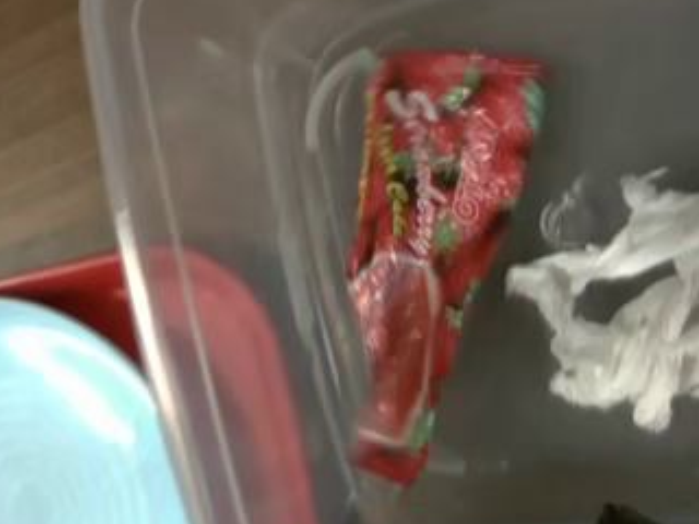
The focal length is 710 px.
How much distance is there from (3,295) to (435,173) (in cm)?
18.4

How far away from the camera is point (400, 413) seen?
0.232 meters

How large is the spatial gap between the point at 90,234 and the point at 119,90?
0.440ft

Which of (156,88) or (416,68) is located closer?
(156,88)

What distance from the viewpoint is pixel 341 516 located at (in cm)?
25.2

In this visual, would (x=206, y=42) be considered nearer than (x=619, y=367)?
Yes

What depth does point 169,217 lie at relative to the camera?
167 mm

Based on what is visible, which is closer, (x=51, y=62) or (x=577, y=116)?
(x=577, y=116)

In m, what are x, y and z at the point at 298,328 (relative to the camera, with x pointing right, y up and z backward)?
(-0.018, -0.023, -0.246)

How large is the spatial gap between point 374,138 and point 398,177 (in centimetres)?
1.5

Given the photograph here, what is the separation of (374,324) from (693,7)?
13.2 centimetres

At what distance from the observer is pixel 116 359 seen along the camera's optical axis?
0.252 metres

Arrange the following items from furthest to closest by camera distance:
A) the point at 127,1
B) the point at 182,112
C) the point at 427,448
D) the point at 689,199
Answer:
the point at 427,448 → the point at 689,199 → the point at 182,112 → the point at 127,1

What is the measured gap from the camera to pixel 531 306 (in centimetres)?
23.7

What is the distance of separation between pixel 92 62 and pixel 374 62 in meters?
0.107

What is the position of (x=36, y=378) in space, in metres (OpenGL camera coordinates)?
(-0.130, -0.049, -0.278)

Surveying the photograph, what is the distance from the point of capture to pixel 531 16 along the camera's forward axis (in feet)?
0.761

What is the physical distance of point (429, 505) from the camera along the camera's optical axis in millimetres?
250

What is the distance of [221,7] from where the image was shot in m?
0.188

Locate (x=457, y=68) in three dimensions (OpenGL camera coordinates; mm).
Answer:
(32, 60, -227)

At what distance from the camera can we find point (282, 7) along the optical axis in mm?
234

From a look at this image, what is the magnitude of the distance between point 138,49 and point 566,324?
14.7 cm

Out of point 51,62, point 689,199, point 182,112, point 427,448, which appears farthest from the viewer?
point 51,62
